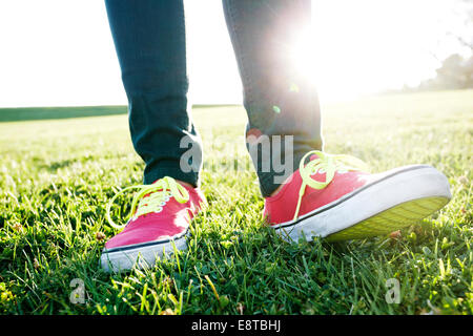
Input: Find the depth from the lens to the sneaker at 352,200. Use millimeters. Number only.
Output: 524
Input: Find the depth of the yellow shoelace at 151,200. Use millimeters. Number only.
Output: 615
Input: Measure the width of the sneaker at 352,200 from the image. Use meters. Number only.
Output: 0.103
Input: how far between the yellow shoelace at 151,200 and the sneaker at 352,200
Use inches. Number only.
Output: 10.9
